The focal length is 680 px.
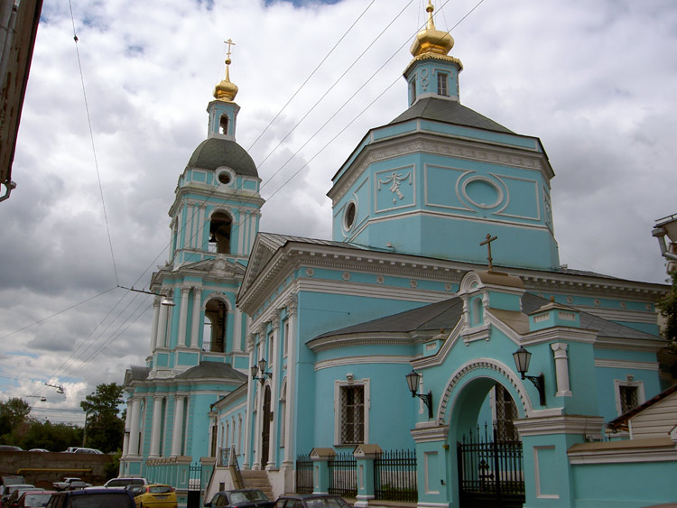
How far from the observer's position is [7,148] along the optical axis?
11.2 m

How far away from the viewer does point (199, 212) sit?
4688 cm

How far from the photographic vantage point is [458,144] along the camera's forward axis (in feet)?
86.8

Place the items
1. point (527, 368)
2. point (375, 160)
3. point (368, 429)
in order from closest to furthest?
point (527, 368) → point (368, 429) → point (375, 160)

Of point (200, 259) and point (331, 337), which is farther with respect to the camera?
point (200, 259)

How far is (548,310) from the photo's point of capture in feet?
39.7

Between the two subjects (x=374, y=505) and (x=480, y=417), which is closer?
(x=374, y=505)

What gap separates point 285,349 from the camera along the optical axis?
2414 centimetres

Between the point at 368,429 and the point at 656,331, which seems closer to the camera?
the point at 368,429

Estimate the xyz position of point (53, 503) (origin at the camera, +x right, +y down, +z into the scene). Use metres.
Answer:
(-5.03, 4.42, 12.06)

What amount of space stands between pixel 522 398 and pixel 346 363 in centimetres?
969

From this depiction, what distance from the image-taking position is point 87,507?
37.6ft

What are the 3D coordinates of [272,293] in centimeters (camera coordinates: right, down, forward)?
(-257, 154, 2648)

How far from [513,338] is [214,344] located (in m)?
37.8

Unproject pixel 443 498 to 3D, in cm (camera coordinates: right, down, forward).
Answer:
(209, 487, 1359)

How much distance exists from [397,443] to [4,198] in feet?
45.1

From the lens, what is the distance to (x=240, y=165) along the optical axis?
49.3 metres

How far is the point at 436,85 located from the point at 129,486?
21.8 meters

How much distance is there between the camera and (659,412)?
1359 centimetres

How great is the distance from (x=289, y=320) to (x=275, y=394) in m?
2.98

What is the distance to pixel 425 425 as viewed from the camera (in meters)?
14.5

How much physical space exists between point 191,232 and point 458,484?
3587cm

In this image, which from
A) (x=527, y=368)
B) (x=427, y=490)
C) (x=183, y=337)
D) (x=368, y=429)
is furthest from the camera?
(x=183, y=337)
